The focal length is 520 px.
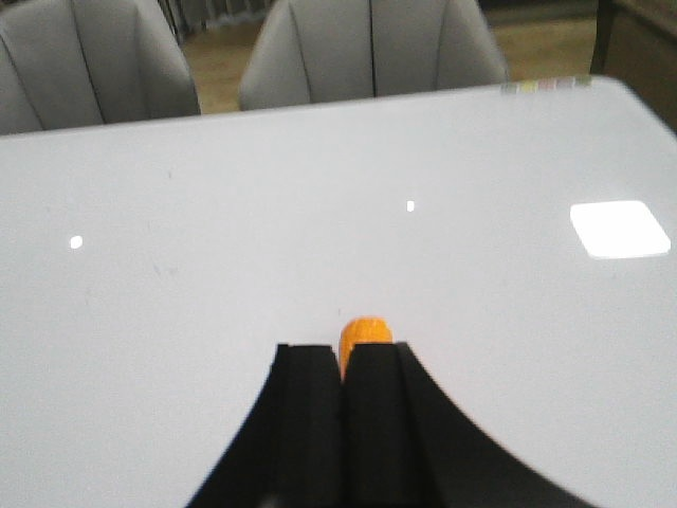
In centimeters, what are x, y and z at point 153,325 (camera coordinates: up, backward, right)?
(-8.2, -51.2, -17.7)

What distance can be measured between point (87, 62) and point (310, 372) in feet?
4.066

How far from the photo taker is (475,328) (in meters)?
0.462

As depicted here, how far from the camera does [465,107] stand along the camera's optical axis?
0.784 metres

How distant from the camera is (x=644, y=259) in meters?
0.502

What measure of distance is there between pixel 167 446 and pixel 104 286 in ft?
0.739

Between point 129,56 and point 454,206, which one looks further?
point 129,56

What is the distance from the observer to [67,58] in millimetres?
1124

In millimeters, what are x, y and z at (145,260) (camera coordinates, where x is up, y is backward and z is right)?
(-21, -591, -214)

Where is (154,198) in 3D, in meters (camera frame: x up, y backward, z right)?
(0.057, -0.689, -0.237)

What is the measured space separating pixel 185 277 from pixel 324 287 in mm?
154

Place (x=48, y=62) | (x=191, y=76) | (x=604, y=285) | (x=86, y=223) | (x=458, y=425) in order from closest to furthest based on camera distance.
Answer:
(x=458, y=425) → (x=604, y=285) → (x=86, y=223) → (x=191, y=76) → (x=48, y=62)

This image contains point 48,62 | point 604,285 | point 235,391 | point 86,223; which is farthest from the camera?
point 48,62

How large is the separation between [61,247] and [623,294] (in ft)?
1.998

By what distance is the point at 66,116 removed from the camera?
1.161m

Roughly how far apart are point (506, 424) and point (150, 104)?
99.4 centimetres

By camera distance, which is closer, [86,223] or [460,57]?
[86,223]

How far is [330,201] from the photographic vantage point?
637mm

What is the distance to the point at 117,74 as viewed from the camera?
112.5 cm

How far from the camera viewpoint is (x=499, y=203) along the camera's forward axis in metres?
0.594

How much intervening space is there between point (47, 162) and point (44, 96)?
1.371ft

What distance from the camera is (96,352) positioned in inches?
19.36

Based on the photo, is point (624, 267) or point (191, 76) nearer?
point (624, 267)
